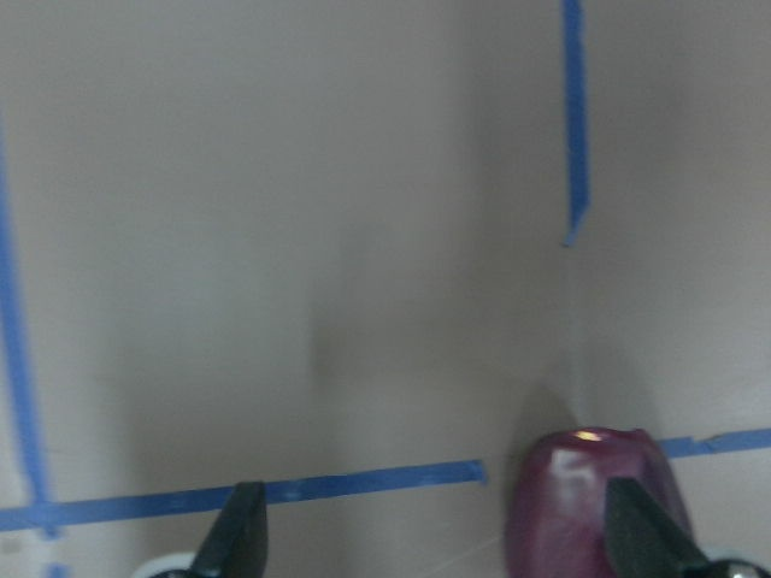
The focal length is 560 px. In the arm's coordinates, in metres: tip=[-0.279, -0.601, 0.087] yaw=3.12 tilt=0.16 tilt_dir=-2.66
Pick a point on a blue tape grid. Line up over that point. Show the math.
Blue tape grid: at (574, 30)
Where the gripper would land: (389, 413)
Error right in the image ≈ 0.085 m
Error up in the image ≈ 0.168 m
Image right, in the arm's axes = (cos(yaw), sin(yaw)) = (cos(3.12), sin(3.12)) = (-1.000, 0.022)
Image up, in the arm's axes = (-sin(yaw), cos(yaw)) = (-0.022, -1.000)
Move = error right × image right + error up × image up = 0.085 × (-1.000, 0.022) + 0.168 × (-0.022, -1.000) = (-0.089, -0.166) m
Goal = tip + move = (-0.279, -0.601) + (-0.089, -0.166) = (-0.368, -0.767) m
Length of the move = √((-0.089)² + (-0.166)²) = 0.188 m
Lined up already (within 0.02 m)? 0.188 ≥ 0.02, so no
